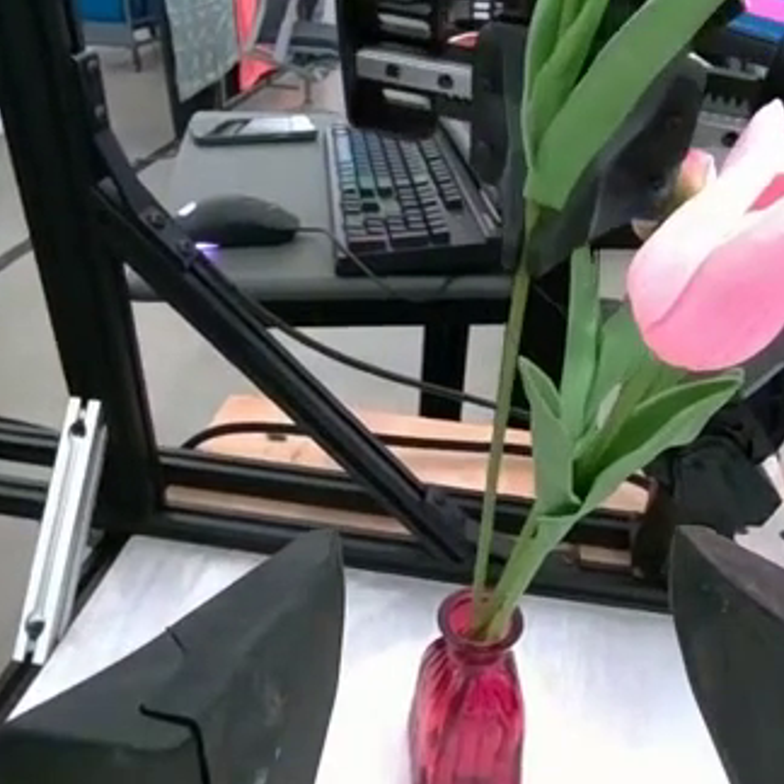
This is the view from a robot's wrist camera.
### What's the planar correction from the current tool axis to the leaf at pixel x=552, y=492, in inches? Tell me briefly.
Go 1.0 inches right and 1.8 inches down.

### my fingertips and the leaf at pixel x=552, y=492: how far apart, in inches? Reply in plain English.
Straight-line range from the fingertips to the leaf at pixel x=552, y=492: 5.1 inches.

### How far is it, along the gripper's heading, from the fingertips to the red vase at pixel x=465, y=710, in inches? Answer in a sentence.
Along the gripper's pointing direction, the red vase at pixel x=465, y=710 lies ahead of the fingertips by 7.5 inches.

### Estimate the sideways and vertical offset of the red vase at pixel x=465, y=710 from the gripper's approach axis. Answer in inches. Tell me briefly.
The gripper should go 0.1 inches right and 7.3 inches down.

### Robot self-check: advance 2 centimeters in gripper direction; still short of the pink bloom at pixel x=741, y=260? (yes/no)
Yes.

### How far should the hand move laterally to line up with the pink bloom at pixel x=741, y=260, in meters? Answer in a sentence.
The side offset from the fingertips to the pink bloom at pixel x=741, y=260 works out to 0.048 meters right.

